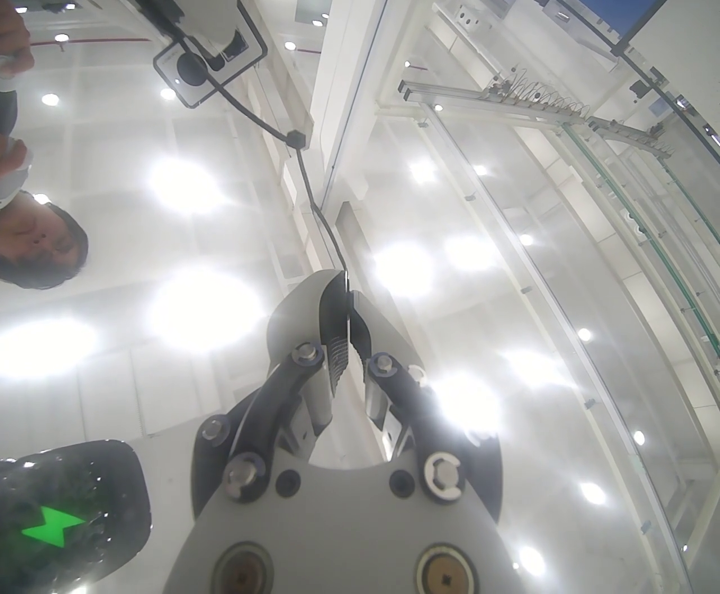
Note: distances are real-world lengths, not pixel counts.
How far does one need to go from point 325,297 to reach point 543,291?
14.603 feet

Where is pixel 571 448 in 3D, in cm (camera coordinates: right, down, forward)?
(301.6, 206.1, 345.7)

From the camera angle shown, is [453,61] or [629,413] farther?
[453,61]

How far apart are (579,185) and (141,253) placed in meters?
7.65

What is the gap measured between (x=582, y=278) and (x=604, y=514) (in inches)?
130.53

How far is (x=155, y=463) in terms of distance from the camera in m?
3.15

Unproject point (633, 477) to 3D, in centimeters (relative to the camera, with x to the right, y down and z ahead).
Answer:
(358.2, 228.8, 302.3)

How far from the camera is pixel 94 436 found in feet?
10.65

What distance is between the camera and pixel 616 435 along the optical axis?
3.17 metres

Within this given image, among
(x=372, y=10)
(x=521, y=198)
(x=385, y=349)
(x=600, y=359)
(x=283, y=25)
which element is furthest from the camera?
(x=283, y=25)

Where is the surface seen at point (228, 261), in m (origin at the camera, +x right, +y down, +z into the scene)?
(-2.260, -0.658, 4.983)

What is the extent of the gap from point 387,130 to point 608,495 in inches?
262.49

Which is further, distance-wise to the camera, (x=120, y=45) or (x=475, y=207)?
(x=120, y=45)

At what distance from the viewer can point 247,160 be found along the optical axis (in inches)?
240.04

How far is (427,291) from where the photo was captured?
448.5 centimetres

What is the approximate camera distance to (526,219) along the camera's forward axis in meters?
4.20

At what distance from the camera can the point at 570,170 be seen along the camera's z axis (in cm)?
468.8

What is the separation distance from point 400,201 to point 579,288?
3.16 metres

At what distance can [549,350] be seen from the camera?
3.67 metres

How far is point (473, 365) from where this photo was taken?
13.381 feet

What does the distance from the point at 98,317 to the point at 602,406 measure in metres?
7.12

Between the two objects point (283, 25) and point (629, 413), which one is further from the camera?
point (283, 25)

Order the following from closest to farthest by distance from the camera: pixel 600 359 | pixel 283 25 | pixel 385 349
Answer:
pixel 385 349 < pixel 600 359 < pixel 283 25
